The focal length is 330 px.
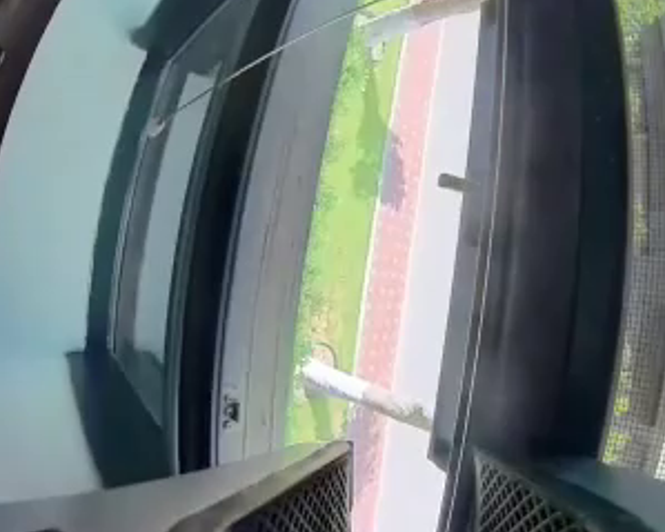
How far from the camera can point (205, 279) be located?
25.1 cm

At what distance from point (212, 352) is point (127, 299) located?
729 millimetres

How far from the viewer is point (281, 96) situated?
0.265 m

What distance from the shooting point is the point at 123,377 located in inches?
28.47

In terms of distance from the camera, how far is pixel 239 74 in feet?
0.827

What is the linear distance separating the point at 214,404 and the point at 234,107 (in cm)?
22.4

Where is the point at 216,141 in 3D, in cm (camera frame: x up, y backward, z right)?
(9.2, -24.9, -8.8)

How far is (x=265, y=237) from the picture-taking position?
275 mm

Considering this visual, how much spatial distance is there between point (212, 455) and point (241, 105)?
269mm

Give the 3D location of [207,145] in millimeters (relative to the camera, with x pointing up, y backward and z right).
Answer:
(89, -251, -96)

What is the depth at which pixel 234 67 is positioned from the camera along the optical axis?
0.249m

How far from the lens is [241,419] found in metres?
0.269

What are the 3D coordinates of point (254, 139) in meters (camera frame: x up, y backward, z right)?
(0.097, -0.257, -0.062)

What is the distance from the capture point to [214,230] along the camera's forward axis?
0.252 m

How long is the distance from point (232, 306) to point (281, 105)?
0.532ft

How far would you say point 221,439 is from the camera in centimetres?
25.3
